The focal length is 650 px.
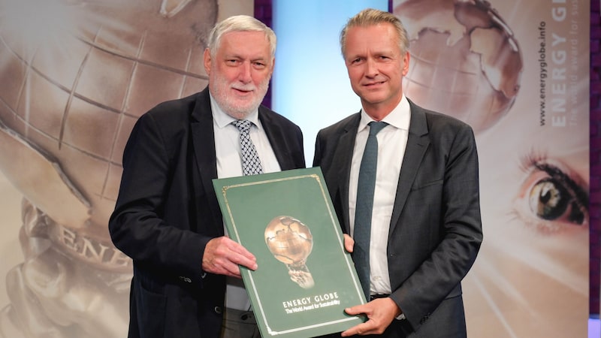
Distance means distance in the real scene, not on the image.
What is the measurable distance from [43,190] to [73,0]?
120 cm

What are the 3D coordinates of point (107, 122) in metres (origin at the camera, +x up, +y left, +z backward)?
(0.29, 1.21, -4.04)

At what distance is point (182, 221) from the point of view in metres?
2.24

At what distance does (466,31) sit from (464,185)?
2057 mm

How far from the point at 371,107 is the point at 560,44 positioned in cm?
218

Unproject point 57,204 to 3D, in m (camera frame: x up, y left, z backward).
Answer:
(-0.23, 1.54, -4.10)

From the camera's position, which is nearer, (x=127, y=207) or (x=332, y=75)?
(x=127, y=207)

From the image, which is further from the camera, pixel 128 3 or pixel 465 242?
pixel 128 3

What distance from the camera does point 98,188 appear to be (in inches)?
161

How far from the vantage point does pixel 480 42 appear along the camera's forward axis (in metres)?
4.00

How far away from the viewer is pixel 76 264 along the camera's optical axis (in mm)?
4129

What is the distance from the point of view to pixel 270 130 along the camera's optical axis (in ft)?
8.34

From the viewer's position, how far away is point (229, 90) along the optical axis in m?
2.37

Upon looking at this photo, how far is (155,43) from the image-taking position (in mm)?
4000

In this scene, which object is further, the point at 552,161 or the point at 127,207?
the point at 552,161

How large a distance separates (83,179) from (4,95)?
2.32 feet

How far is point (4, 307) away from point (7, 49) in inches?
64.3

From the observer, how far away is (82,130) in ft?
13.3

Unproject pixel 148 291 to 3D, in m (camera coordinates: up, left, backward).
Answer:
(-0.42, 0.53, -2.25)

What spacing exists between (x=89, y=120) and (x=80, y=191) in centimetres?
46

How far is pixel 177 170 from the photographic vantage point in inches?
89.3
